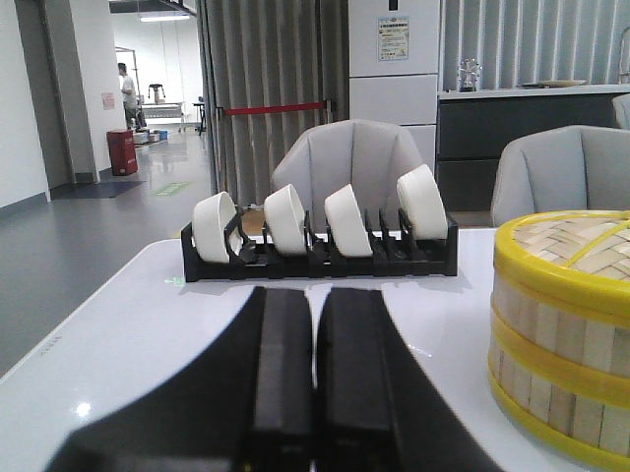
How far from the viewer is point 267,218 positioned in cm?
73.9

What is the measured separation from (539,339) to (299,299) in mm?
318

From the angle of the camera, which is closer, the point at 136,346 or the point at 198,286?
the point at 136,346

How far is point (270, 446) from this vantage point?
7.5 cm

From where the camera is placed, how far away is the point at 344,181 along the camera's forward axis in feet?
5.198

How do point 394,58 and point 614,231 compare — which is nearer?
point 614,231

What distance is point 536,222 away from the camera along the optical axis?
451 mm

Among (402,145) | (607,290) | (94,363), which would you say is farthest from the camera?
(402,145)

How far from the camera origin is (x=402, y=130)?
1543 millimetres

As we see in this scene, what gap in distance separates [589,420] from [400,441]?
352 millimetres

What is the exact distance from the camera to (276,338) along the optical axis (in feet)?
0.315

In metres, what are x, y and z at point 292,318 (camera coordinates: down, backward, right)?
(0.022, -0.104, -0.005)

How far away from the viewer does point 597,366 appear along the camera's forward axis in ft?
1.102

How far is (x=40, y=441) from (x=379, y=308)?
425 mm

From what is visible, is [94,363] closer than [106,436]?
No

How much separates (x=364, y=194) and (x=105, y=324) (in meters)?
1.048

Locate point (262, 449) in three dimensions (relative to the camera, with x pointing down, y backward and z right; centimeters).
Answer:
(3.6, -7.5, -0.8)

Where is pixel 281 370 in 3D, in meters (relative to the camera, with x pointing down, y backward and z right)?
(0.028, -0.088, -0.006)

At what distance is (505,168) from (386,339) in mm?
1057

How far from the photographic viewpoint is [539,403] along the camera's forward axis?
1.242ft

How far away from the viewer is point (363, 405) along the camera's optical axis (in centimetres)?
7.9

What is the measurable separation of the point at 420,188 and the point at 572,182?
0.548m

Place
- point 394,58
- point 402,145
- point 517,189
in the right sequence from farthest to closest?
point 394,58 → point 402,145 → point 517,189
